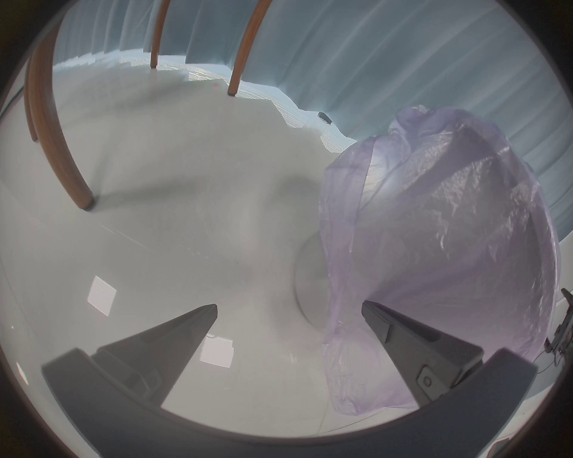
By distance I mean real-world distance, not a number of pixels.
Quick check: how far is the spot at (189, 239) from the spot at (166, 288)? roughly 2.6 inches
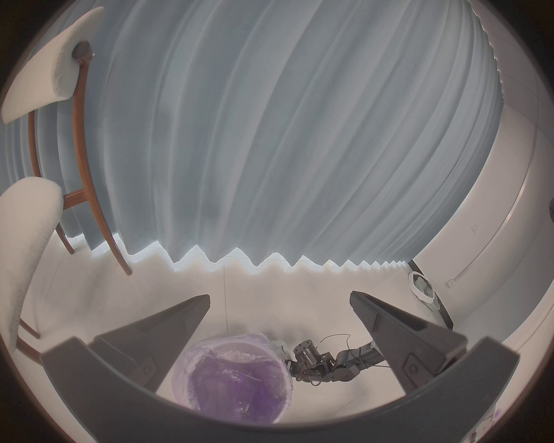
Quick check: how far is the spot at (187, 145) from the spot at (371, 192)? roughly 27.6 inches
